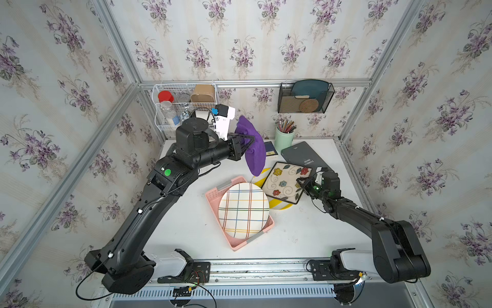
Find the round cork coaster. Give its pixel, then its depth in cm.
(307, 105), 99.6 cm
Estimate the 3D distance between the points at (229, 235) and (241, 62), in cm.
81.7
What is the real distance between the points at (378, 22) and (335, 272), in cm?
101.5
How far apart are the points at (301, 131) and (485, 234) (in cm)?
86.6
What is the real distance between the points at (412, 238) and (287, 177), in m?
0.544
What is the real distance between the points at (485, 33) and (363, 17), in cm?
38.6
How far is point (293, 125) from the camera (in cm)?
107.7
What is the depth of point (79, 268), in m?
0.638
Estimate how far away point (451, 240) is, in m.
0.626
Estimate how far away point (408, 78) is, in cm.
78.6
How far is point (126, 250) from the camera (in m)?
0.367
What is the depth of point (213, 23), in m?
0.795
